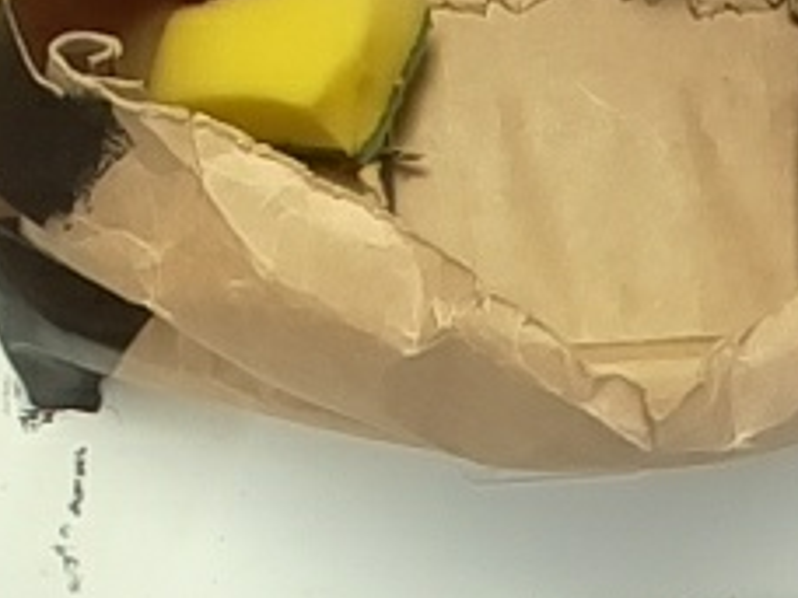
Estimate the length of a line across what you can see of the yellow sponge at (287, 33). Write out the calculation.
Actual span ≈ 4.9 cm
Edge pixels: (208, 2), (410, 82)
Apparent span = sqrt((410 - 208)^2 + (82 - 2)^2) = 217 px
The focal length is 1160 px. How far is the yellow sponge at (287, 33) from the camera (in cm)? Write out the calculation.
Depth = focal length * actual span / apparent span = 1160 * 4.9 / 217 = 26.2 cm
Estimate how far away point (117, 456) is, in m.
0.283
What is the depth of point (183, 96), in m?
0.260
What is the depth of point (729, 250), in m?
0.279
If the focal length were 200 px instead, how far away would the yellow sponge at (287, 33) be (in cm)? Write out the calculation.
Depth = focal length * actual span / apparent span = 200 * 4.9 / 217 = 4.5 cm
